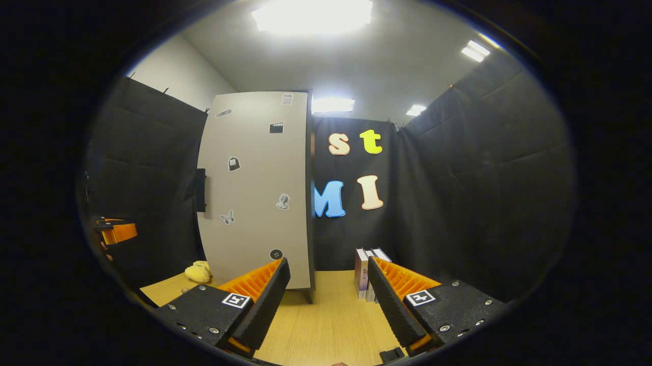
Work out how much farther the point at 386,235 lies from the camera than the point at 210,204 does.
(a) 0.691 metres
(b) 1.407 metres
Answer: (a)
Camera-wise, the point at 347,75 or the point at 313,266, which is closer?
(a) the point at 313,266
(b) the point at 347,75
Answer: (a)
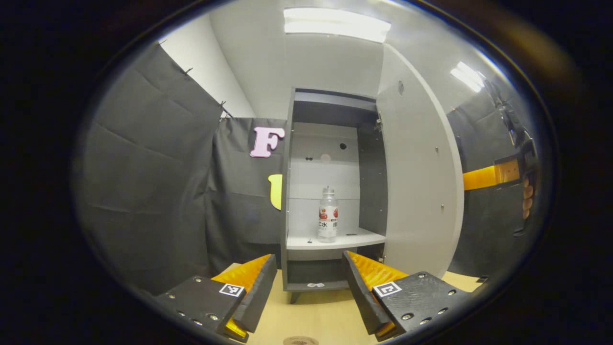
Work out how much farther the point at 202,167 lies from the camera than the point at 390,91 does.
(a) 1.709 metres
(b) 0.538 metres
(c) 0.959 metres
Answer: (b)
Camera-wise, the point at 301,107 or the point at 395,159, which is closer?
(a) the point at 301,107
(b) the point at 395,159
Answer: (b)
